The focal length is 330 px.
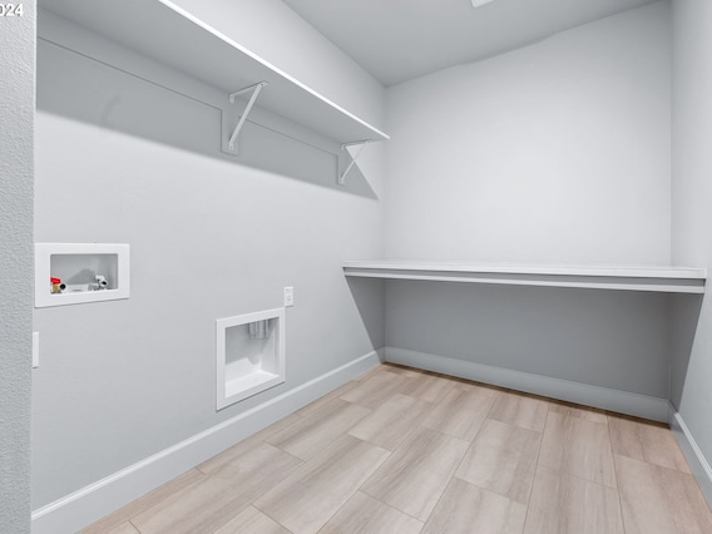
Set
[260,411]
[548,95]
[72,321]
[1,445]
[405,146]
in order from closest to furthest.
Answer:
[1,445]
[72,321]
[260,411]
[548,95]
[405,146]

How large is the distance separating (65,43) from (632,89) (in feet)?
8.52

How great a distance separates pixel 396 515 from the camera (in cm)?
114

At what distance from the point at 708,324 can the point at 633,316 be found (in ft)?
2.13

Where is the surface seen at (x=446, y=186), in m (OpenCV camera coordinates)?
(0.68, -0.60, 2.43)

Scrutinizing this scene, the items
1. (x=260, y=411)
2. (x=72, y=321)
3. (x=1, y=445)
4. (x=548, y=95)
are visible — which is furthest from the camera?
(x=548, y=95)

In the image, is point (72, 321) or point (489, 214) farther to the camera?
point (489, 214)

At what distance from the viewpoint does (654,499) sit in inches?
46.5

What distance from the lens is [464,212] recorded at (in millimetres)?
2358

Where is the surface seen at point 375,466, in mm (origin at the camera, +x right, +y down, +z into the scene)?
(85, 856, 1406)

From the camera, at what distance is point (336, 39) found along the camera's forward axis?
2119 mm

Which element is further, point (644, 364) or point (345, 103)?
point (345, 103)

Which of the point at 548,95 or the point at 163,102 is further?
the point at 548,95

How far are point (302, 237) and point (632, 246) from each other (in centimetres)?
188

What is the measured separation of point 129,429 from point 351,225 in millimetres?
1642

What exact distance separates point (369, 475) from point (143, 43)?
1841 millimetres

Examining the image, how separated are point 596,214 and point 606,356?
2.76ft

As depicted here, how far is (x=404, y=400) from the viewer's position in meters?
2.02

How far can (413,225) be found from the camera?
8.52ft

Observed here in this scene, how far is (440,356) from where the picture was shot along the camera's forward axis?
247cm

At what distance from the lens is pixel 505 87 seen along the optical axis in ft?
7.13

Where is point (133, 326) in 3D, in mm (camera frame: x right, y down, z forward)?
(-829, 222, 1258)

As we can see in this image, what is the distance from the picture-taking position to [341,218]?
2.26m
